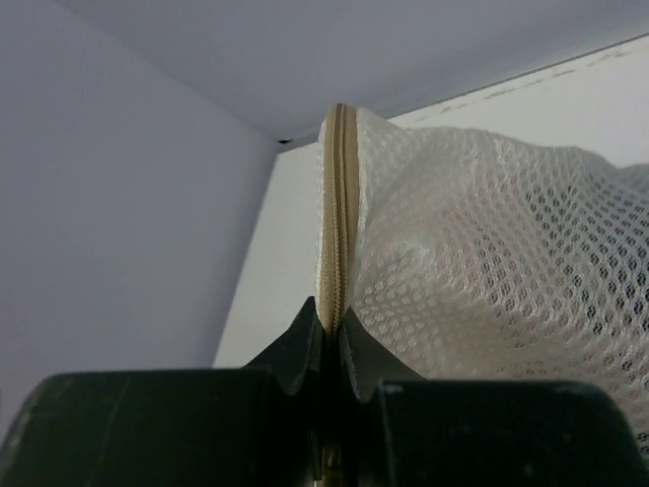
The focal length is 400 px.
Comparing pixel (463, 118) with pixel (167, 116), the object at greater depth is pixel (167, 116).
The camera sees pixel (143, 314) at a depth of 72.9 centimeters.
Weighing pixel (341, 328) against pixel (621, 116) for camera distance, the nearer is pixel (341, 328).
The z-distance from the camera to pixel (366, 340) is 9.9 centimeters.
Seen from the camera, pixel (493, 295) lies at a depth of 20.8 centimeters.
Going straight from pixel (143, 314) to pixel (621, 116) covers 75.6 centimeters.
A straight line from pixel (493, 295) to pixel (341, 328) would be 12.9 centimeters long.
